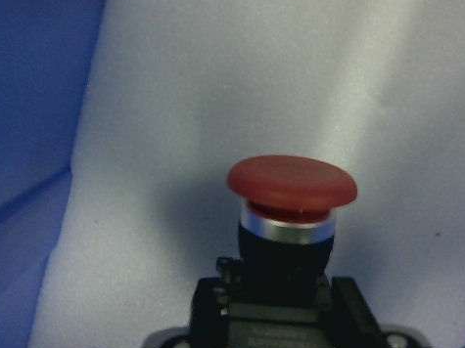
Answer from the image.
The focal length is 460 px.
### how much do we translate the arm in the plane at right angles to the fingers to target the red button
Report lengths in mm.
3 mm to the right; 46 mm up.

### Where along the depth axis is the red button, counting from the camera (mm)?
139 mm.

